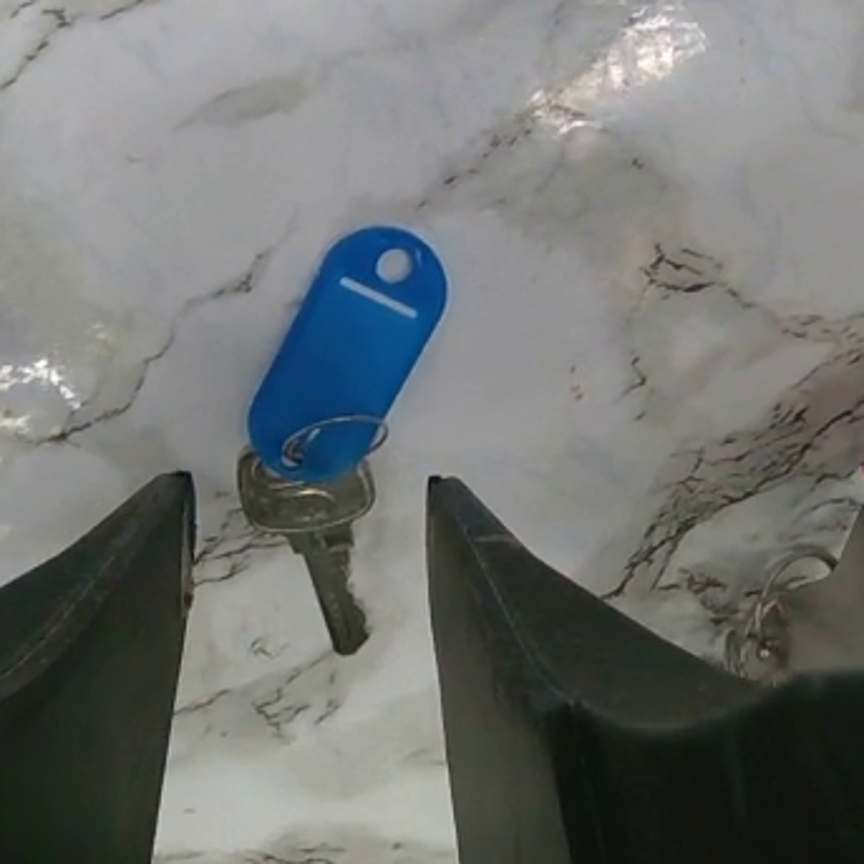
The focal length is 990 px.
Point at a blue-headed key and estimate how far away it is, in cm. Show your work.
Position in the image: (374, 303)
Opposite edges: (289, 476), (410, 235)
Size in pixels = √((410 − 289)² + (476 − 235)²) = 270 px
Actual size ≈ 4.9 cm
Depth = focal length × actual size / size in pixels = 990 × 4.9 / 270 = 18.0 cm
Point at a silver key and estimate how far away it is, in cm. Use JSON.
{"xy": [311, 515], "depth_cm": 18.6}
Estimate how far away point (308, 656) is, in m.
0.203
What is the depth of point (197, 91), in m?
0.152
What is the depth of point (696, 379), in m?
0.180
